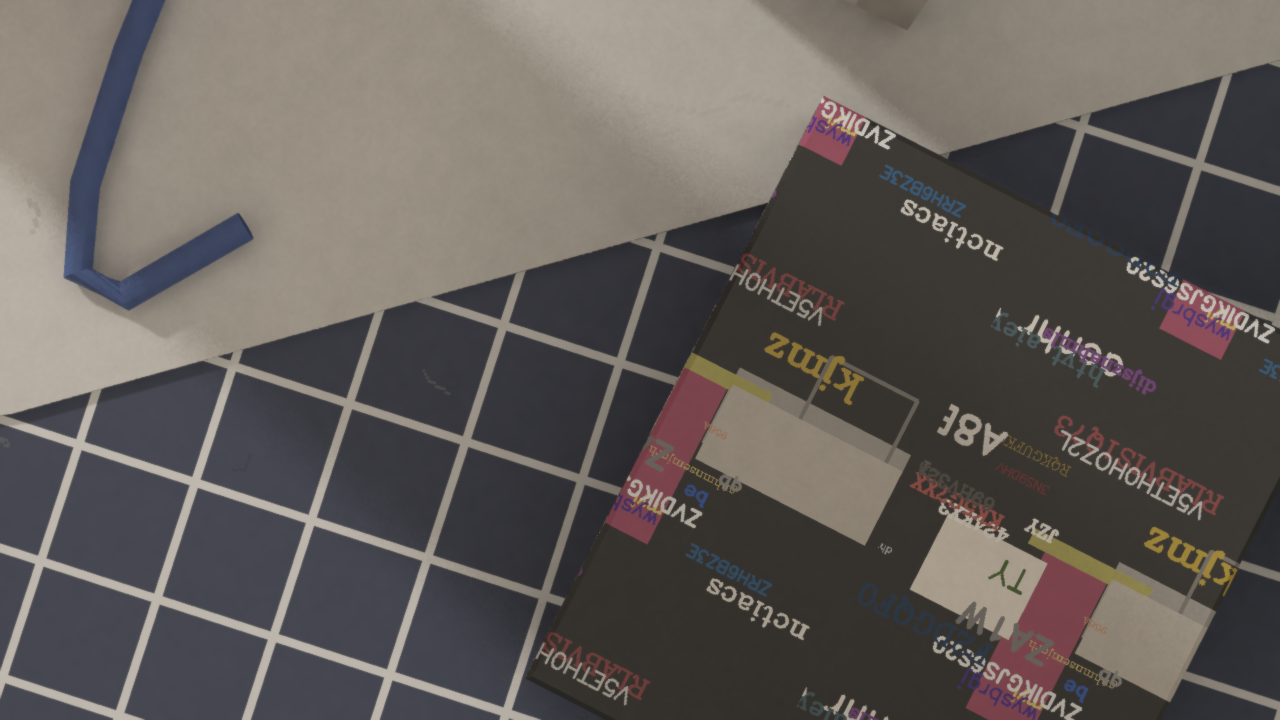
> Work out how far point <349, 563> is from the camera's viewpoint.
The depth is 388 millimeters.
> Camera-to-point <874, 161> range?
I'd estimate 360 millimeters.
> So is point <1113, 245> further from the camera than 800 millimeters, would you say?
no
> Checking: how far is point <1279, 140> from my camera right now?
Somewhere near 389 millimeters.
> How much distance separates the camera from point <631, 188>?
It's about 388 millimeters away.
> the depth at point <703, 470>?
The camera is 359 millimeters from point <703, 470>.
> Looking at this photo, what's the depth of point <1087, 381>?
The depth is 359 millimeters.
